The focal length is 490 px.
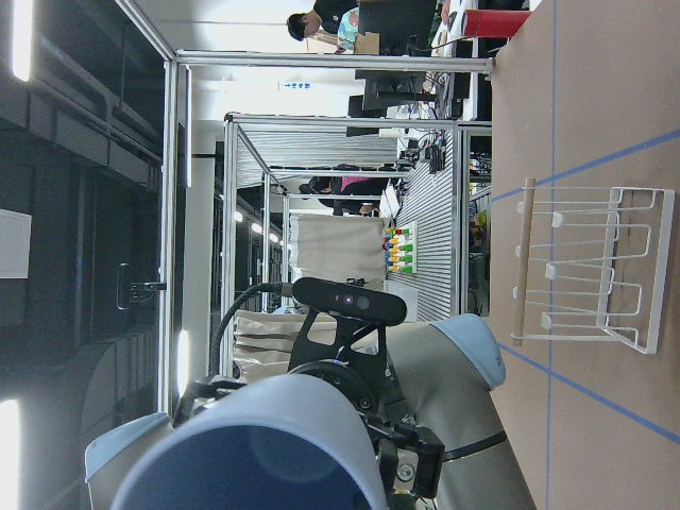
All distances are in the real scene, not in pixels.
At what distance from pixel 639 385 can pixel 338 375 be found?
578mm

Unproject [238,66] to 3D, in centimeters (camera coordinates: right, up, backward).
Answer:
(-29.3, 53.4, -140.2)

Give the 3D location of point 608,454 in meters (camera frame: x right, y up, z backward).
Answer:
(0.428, -0.322, -0.785)

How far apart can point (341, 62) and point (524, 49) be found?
480mm

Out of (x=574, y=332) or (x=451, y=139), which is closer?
(x=574, y=332)

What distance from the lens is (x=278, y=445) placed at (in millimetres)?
212

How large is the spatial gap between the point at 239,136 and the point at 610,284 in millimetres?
1876

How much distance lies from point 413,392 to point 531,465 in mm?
796

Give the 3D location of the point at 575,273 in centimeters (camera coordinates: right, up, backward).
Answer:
(43.7, -3.8, -91.8)

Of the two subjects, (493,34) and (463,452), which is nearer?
(463,452)

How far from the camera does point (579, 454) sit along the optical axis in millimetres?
877

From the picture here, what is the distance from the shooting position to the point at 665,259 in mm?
656

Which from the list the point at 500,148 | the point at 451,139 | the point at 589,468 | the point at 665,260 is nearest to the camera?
the point at 665,260

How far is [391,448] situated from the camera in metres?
0.248

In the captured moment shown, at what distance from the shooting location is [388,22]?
2.107 metres

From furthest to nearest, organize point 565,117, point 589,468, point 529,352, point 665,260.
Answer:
1. point 529,352
2. point 565,117
3. point 589,468
4. point 665,260

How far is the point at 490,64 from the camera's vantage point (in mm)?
1367

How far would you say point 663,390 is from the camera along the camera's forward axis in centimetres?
65.9

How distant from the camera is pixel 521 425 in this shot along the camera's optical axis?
1.152m

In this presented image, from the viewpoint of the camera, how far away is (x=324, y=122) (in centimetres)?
210.8

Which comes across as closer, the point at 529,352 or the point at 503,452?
the point at 503,452

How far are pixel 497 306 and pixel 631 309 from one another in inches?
24.98

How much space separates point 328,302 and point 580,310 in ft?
2.192
